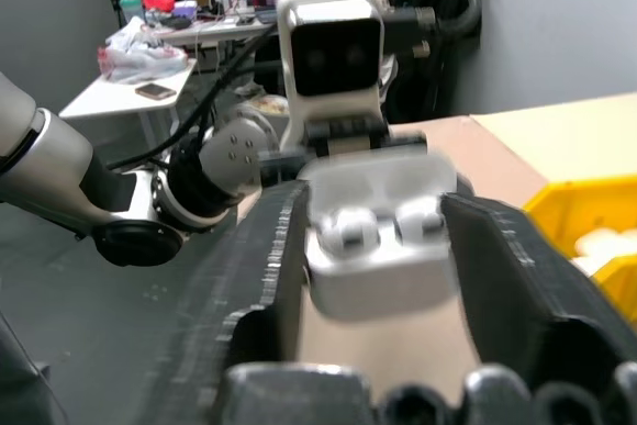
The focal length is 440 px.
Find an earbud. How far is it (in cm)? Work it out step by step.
Pixel: (347, 233)
Edge pixels: (318, 236), (377, 229)
Apparent span = sqrt((377 - 318)^2 + (236 - 229)^2) = 59 px
Actual span: about 1.7 cm
Depth = focal length * actual span / apparent span = 440 * 1.7 / 59 = 12.7 cm
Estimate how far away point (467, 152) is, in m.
0.619
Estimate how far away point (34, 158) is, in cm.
26.9
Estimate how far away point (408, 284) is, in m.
0.128
